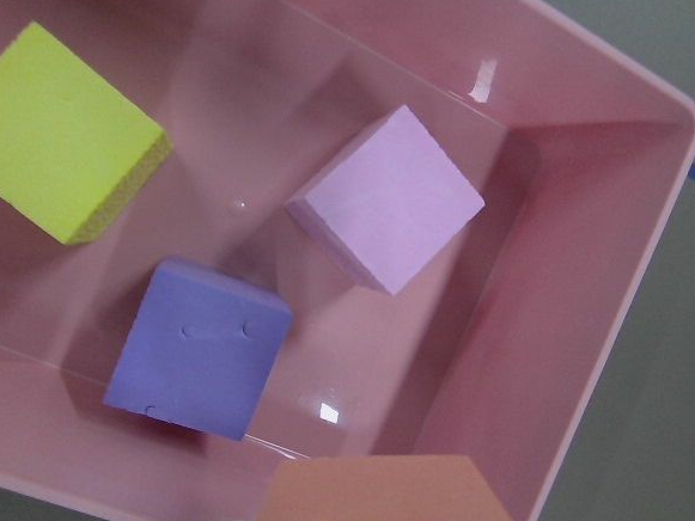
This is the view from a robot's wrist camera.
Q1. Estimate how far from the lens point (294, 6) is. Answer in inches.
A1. approximately 11.6 in

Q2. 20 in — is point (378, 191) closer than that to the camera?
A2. yes

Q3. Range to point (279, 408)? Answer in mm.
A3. approximately 309 mm

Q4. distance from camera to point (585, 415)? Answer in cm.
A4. approximately 35.8 cm

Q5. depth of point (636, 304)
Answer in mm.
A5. approximately 362 mm

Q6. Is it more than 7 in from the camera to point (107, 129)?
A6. yes

